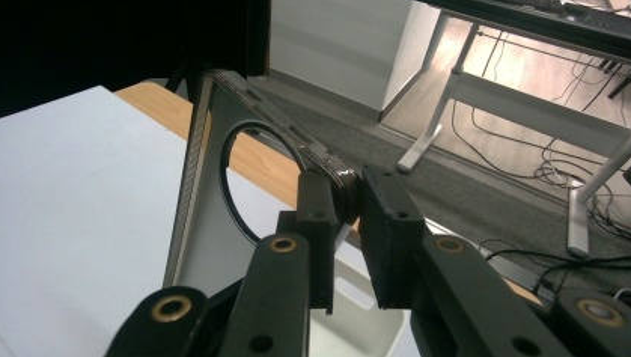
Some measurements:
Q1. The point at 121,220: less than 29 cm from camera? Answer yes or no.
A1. No.

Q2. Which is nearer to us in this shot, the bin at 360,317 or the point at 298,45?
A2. The bin at 360,317.

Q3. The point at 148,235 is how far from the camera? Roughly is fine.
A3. 39 cm.

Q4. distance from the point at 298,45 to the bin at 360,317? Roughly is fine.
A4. 175 cm.

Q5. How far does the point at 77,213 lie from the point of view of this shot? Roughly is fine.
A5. 40 cm.

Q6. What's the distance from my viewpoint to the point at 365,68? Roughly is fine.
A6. 169 cm.

